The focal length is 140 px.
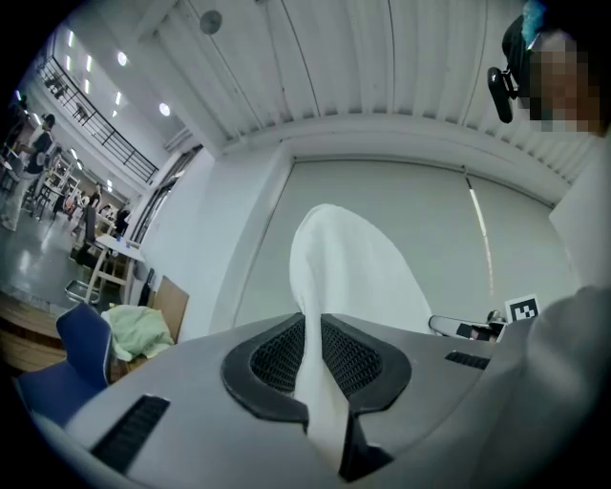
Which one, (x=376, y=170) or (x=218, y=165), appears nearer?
(x=376, y=170)

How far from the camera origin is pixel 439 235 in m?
0.765

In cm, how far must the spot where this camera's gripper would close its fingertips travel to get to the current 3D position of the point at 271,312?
90.0

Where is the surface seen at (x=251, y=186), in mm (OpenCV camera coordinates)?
(-491, -494, 1140)

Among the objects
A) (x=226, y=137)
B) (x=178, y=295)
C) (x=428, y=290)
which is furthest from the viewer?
(x=226, y=137)

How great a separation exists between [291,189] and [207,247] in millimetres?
873

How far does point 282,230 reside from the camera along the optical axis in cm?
110.9

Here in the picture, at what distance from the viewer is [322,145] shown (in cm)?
126.4

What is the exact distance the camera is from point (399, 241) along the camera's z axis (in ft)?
2.735

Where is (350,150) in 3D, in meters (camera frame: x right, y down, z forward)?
(0.398, -0.900, 1.213)

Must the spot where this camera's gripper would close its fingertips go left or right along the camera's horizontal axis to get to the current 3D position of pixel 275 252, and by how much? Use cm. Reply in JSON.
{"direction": "left", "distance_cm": 25.6}

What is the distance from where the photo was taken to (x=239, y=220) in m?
1.015

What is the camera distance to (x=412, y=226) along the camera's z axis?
33.07 inches

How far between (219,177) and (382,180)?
1713 mm

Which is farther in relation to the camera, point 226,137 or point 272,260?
point 226,137

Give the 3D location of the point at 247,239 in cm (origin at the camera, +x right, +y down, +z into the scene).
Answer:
(-44.8, -3.8, 100.9)

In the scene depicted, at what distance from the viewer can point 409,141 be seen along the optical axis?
0.961 meters

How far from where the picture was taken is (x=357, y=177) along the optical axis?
1122mm

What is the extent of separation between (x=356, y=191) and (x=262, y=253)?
0.879m

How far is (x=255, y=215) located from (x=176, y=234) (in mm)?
1110

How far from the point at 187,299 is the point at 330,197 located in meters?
1.383

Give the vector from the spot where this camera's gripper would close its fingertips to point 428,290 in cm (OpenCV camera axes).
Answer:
(67.7, 21.4, 56.6)

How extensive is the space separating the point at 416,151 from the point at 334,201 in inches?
36.34

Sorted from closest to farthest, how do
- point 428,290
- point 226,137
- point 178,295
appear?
point 428,290
point 178,295
point 226,137

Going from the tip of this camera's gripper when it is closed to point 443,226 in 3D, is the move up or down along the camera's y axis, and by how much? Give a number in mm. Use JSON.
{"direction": "up", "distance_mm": 174}

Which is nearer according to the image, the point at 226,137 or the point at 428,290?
the point at 428,290

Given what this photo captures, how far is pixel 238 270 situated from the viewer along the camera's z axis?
0.950m
